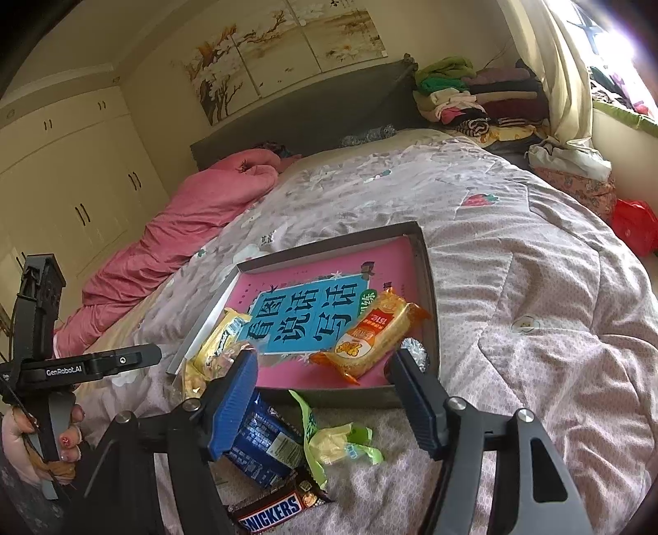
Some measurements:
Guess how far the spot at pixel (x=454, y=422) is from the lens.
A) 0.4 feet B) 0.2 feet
B
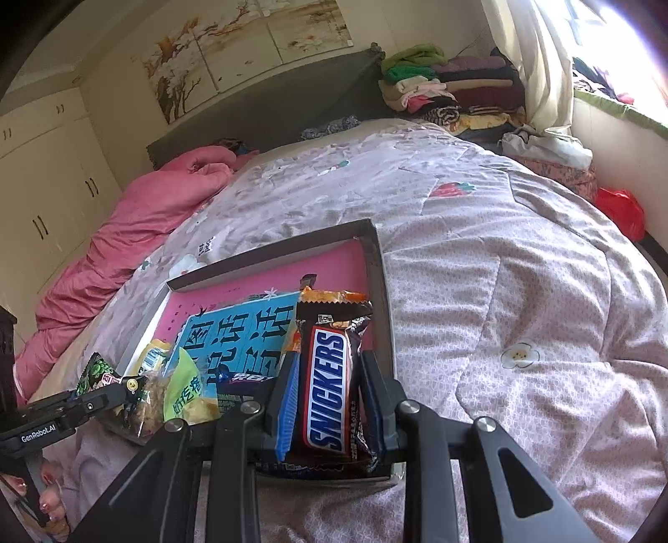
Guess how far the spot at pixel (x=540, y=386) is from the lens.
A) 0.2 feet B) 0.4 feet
B
